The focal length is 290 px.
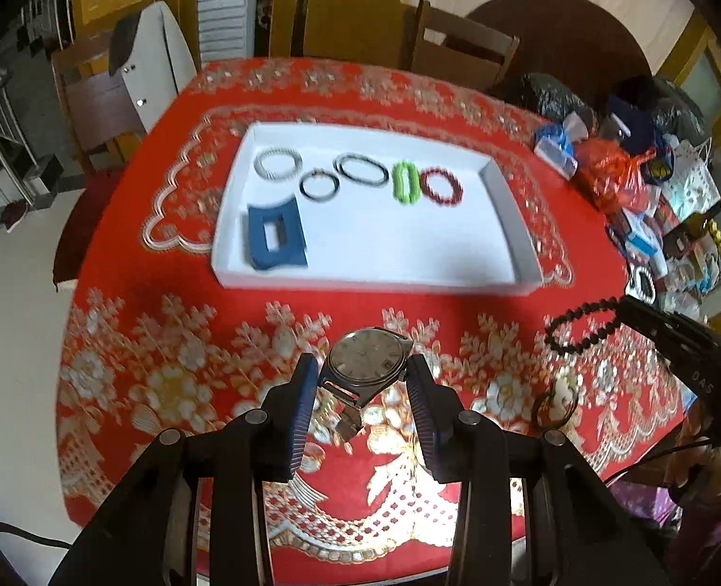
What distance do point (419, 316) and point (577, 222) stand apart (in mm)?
404

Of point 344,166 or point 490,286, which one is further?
point 344,166

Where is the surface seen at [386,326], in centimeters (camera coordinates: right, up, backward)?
(2.4, -3.0, -26.3)

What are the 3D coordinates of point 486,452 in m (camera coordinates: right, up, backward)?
(0.033, -0.041, -0.063)

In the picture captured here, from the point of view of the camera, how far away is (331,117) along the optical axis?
1.262 feet

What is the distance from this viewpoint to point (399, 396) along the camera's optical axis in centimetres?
23.9

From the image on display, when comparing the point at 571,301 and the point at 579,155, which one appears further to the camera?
the point at 579,155

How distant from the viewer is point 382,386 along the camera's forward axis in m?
0.118

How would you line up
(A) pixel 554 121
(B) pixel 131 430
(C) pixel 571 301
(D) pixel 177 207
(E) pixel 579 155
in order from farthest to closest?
(A) pixel 554 121, (E) pixel 579 155, (C) pixel 571 301, (D) pixel 177 207, (B) pixel 131 430

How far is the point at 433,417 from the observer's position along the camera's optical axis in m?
0.079

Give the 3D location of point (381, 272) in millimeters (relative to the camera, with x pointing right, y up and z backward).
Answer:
(20, 20, -284)

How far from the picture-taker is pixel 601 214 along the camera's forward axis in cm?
47.2

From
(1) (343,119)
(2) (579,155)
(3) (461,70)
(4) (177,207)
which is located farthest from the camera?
(3) (461,70)

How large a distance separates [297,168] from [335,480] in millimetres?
322

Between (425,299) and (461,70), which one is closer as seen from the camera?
(425,299)

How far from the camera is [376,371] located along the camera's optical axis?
0.120 metres

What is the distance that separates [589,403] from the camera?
0.273 metres

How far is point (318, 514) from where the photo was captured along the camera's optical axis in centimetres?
18.3

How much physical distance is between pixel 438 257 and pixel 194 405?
0.276 meters

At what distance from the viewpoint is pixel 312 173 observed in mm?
317

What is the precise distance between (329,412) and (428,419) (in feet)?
0.523

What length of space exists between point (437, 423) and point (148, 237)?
31.6cm

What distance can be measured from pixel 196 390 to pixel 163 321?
0.233ft
